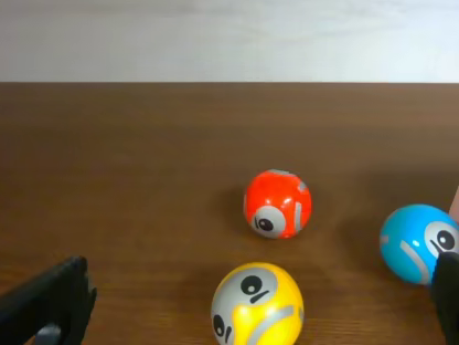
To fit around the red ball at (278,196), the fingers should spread 5.4 centimetres.
